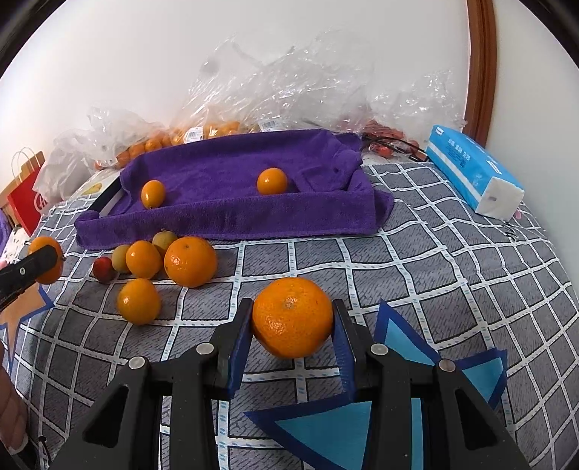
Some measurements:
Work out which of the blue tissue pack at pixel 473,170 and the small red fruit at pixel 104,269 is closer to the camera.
The small red fruit is nearer.

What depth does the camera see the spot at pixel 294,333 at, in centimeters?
That's 9.2 cm.

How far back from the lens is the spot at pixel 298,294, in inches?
About 4.0 in from the camera.

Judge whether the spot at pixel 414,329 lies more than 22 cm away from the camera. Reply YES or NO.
NO

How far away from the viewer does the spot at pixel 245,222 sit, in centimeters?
The camera is 19.2 cm from the spot at pixel 245,222.

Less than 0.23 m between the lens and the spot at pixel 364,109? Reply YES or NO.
NO

